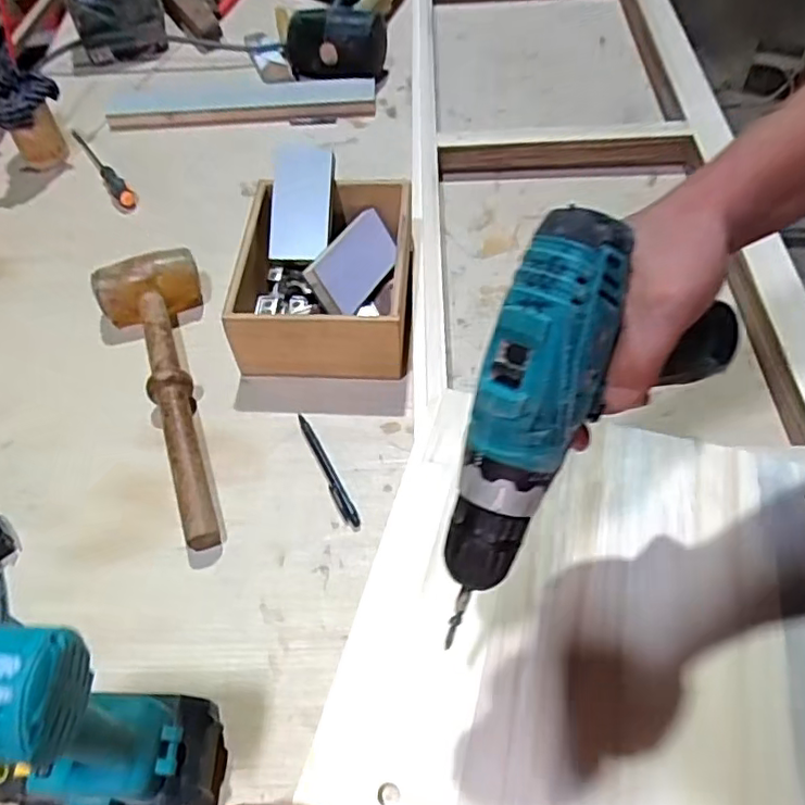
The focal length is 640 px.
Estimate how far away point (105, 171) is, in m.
0.847
